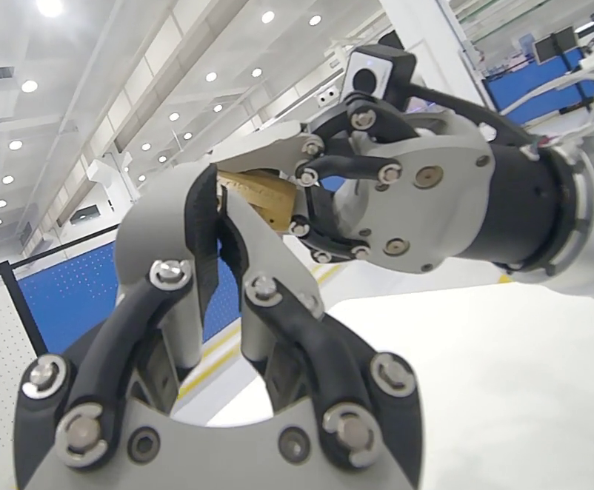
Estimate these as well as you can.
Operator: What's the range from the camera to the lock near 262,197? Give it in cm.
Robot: approximately 17.4 cm
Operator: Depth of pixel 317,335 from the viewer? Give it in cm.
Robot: approximately 8.9 cm
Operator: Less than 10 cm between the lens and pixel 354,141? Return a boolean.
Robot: false
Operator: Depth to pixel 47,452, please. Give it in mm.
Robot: approximately 64 mm
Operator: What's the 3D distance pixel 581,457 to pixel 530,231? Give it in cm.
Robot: approximately 18.9 cm
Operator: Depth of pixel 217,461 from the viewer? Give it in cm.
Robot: approximately 6.6 cm
